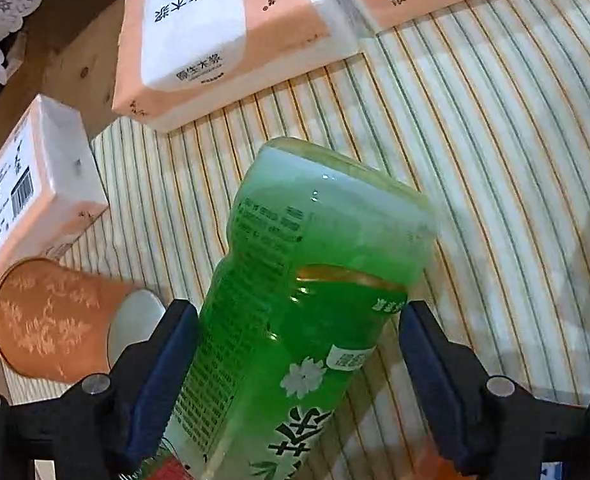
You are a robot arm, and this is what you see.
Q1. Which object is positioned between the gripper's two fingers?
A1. A green bottle

Q2. Where along the depth axis is the spot at pixel (x=12, y=268), counting from the camera (centimeters)? Answer in a sentence.
A2. The depth is 17.4cm.

Q3. Can you estimate how far the spot at pixel (x=221, y=356) is from the green tea bottle at (x=295, y=311) (centimeters)? Tell me briefly.
A3. Roughly 2.8cm in a straight line.

Q4. does the spot at pixel (x=221, y=356) exceed 4cm in distance from the camera
Write 1 for yes and 0 for no.
A4. 1

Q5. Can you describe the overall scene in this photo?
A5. A green plastic bottle lies on a striped surface between two dark gripper fingers. Peach-and-white boxes sit near the top and left edges, and a brownish-orange cylindrical item with a pale end lies at the left. Parts of other colourful items show along the bottom edge.

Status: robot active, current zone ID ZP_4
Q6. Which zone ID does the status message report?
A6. ZP_4

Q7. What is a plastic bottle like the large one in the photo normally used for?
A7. Holding a drink

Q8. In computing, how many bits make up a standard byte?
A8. Eight

Q9. Which sits further from the lens, the spot at pixel (x=368, y=401) or the green tea bottle at (x=295, y=311)? Answer in a sentence.
A9. My answer is the spot at pixel (x=368, y=401).

